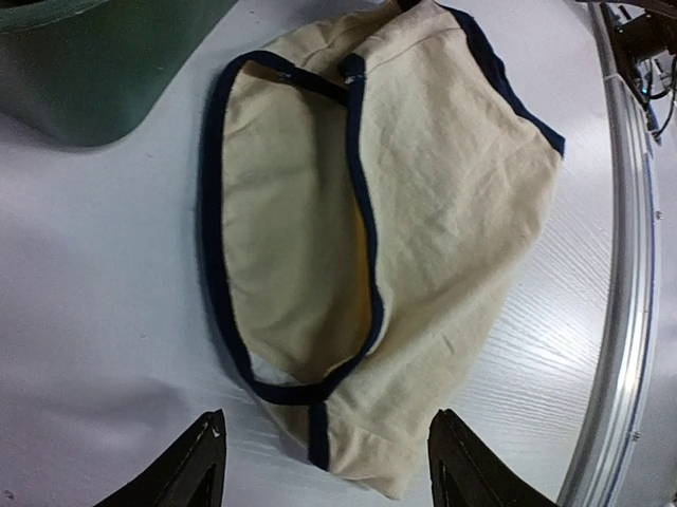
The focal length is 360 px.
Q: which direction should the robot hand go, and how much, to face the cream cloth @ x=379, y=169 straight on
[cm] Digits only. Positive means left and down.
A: [-2.2, -5.3]
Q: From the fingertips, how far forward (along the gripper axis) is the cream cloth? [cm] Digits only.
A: 8.8
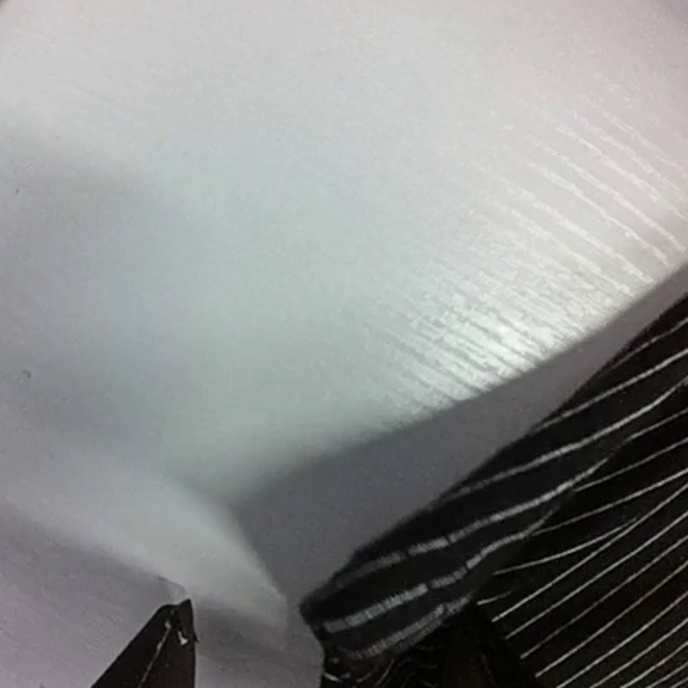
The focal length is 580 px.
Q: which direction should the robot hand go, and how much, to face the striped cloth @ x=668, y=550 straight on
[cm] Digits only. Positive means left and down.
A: [-6.7, -1.1]
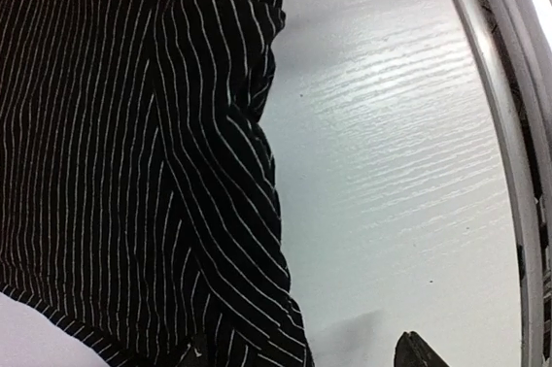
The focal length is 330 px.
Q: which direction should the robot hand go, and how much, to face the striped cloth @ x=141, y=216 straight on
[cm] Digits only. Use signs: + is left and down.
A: [+6.0, -2.7]
